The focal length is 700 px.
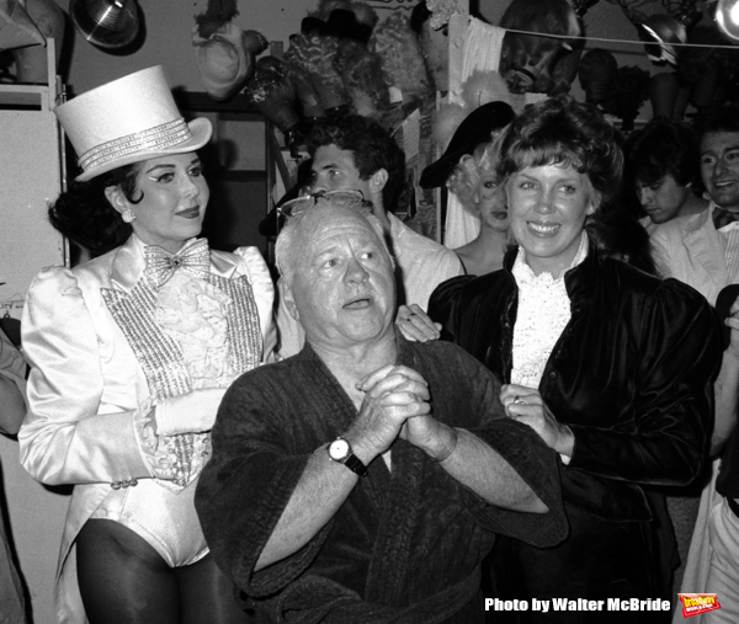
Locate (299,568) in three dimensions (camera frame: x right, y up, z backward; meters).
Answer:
(-0.14, -0.52, -1.41)

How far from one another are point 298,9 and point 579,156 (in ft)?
18.8

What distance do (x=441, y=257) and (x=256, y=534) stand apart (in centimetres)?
196

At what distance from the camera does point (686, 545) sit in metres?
2.94

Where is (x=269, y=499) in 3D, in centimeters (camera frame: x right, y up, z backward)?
(-19, -36, -135)

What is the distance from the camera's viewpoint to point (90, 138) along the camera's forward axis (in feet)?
6.91

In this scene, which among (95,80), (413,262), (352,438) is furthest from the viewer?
(95,80)

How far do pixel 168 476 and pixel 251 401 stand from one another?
1.73 feet

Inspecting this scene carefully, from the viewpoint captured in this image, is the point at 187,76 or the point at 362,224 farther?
the point at 187,76

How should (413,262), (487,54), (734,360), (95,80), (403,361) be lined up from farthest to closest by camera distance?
(95,80) > (487,54) > (413,262) > (734,360) > (403,361)

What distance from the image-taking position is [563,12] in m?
4.99

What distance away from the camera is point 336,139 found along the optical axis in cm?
310

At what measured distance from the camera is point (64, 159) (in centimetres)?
358

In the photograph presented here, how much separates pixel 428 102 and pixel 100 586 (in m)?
3.48

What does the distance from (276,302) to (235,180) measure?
262 inches

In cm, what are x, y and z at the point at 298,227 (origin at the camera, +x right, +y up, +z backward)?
(-17, 20, -168)

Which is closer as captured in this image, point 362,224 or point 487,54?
point 362,224

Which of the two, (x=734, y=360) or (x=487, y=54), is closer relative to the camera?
(x=734, y=360)

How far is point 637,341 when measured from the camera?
5.95 ft

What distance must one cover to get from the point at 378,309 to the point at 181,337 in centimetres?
69

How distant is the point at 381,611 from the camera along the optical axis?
1.44 m

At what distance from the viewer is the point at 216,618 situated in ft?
6.13

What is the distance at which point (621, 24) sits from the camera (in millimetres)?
7574
